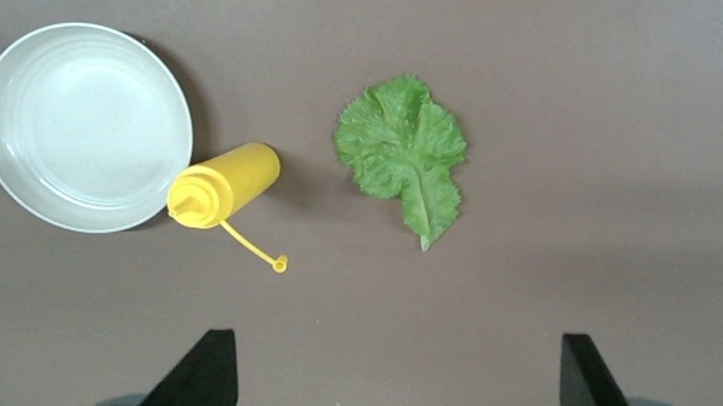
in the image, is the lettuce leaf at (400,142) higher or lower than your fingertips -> Higher.
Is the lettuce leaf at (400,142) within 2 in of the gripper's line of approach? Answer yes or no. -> Yes.
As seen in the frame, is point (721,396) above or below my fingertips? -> Below.
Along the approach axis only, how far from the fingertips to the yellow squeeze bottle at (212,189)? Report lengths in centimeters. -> About 23.7 cm.
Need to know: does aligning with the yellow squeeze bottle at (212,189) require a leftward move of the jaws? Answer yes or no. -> Yes.
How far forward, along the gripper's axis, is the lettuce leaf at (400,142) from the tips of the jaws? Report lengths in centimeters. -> About 36.9 cm.
